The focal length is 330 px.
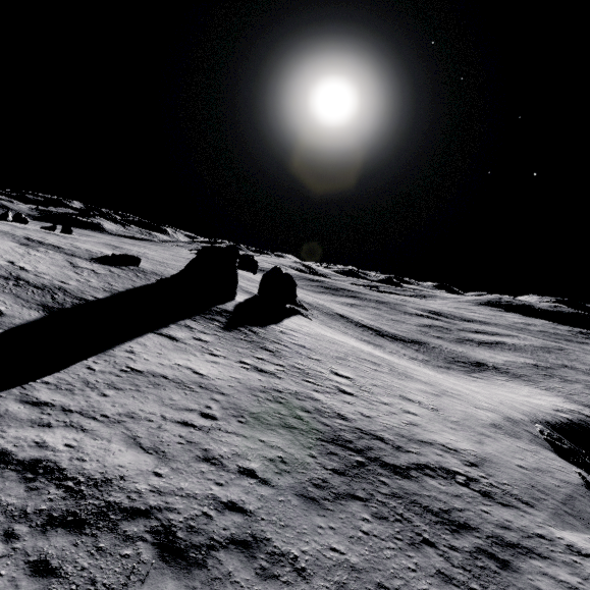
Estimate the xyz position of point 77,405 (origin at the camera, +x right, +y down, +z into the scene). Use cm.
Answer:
(-778, 399, 1197)

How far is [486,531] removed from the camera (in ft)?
34.0

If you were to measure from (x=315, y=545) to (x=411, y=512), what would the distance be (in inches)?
152

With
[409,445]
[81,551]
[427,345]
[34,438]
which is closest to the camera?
[81,551]

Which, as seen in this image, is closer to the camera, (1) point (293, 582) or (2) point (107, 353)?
(1) point (293, 582)

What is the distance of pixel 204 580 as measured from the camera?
22.8 feet

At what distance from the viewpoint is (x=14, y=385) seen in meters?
12.2

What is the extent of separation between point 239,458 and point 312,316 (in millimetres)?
47026

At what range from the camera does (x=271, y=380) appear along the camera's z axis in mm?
17977

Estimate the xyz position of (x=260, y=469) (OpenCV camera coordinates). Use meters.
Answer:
(-1.12, 5.74, 10.75)

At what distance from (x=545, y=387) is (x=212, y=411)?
6872cm

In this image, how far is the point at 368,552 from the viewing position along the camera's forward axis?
28.1ft

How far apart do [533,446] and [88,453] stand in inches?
905

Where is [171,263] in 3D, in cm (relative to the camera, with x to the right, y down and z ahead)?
(-2017, -503, 5412)

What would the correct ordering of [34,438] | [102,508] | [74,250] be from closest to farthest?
[102,508] → [34,438] → [74,250]

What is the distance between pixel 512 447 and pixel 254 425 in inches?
567

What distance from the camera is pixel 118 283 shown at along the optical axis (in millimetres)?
30077

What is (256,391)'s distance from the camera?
1615 cm

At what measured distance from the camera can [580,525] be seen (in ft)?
39.7

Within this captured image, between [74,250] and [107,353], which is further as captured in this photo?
[74,250]

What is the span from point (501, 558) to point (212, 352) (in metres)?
16.2

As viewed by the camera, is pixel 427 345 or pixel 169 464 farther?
pixel 427 345

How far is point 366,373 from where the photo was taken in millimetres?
24438
